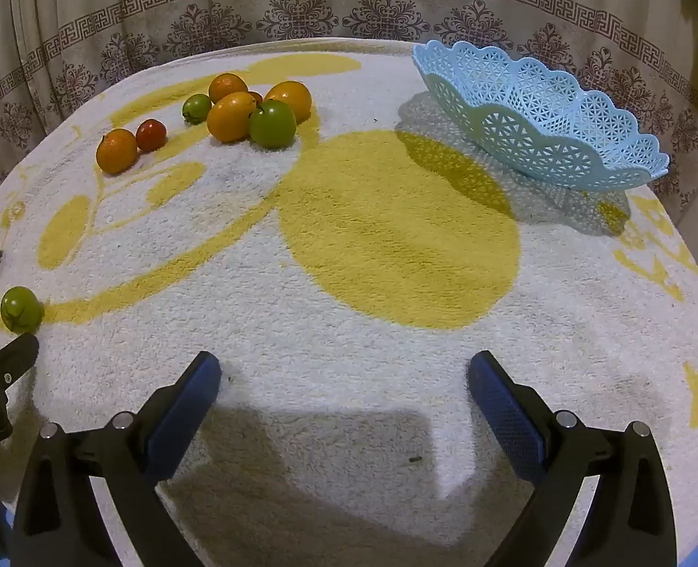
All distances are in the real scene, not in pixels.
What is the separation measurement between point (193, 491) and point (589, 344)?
171 mm

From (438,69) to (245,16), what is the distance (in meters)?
0.393

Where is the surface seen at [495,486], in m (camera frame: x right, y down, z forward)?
(0.051, 0.072, 0.082)

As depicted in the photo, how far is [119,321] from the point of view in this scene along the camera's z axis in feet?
0.383

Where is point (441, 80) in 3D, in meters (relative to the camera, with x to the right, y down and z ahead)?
(0.050, -0.108, 0.133)

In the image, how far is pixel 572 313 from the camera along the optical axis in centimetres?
11.5

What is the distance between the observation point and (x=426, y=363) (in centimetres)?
11.1

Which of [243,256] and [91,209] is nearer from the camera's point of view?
[243,256]

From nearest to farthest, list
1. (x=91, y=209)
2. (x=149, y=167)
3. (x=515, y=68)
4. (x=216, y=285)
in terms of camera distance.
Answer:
(x=216, y=285) → (x=91, y=209) → (x=149, y=167) → (x=515, y=68)

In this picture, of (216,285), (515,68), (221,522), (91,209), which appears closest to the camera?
(221,522)

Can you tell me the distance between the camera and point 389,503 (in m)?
0.082

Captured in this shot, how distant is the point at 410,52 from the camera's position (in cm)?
33.5

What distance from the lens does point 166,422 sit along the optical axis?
2.63 inches

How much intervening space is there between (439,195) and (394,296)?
7.3 cm

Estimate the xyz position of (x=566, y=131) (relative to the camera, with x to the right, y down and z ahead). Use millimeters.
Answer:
(208, -141, 211)

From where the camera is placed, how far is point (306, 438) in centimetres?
9.5

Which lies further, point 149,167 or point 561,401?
point 149,167

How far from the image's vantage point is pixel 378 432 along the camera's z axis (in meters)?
0.097

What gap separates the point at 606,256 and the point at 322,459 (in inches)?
7.03

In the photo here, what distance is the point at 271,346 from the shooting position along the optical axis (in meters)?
0.115

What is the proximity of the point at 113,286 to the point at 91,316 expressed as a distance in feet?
0.068

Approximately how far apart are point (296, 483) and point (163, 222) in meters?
0.152

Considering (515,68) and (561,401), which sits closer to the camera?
(561,401)
